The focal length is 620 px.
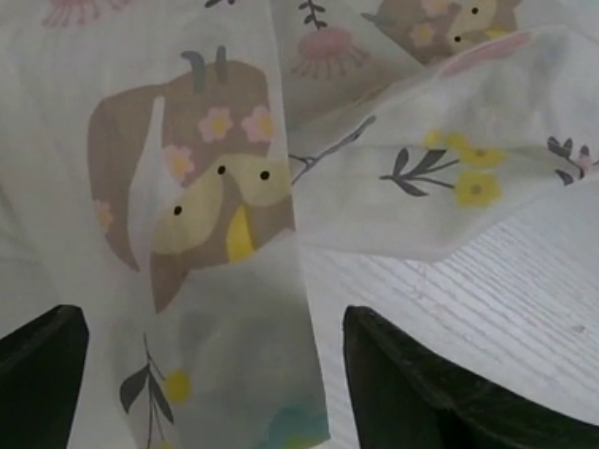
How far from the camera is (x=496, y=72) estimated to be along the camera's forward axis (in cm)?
19.5

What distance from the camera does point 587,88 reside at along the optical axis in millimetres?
196

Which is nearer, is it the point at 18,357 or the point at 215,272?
the point at 18,357

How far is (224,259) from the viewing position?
0.467 ft

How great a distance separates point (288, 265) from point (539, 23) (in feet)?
0.496

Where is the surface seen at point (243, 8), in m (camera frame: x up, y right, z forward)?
(0.056, -0.015, 0.164)

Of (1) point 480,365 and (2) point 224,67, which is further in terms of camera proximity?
(1) point 480,365

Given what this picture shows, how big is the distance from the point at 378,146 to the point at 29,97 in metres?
0.114

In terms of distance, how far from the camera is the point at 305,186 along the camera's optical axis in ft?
0.724

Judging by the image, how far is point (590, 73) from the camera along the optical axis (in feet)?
0.640

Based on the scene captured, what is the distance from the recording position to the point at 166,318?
0.145m

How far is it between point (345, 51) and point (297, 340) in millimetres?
117

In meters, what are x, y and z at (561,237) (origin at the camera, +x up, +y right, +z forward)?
(-0.005, 0.094, 0.235)

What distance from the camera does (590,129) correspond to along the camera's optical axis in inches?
7.88

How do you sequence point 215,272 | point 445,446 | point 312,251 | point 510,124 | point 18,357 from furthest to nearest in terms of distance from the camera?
point 312,251 > point 510,124 > point 215,272 > point 18,357 > point 445,446

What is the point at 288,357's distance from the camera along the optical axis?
142 mm

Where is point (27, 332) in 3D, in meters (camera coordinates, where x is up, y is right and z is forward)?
(-0.021, -0.053, 0.117)

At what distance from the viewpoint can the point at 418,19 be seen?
22.5cm

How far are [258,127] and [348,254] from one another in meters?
0.086

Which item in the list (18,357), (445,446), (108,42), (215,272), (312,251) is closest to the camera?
(445,446)

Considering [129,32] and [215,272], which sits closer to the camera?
[215,272]

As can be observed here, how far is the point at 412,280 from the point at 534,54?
8.3 centimetres

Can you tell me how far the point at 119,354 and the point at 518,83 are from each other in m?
0.141
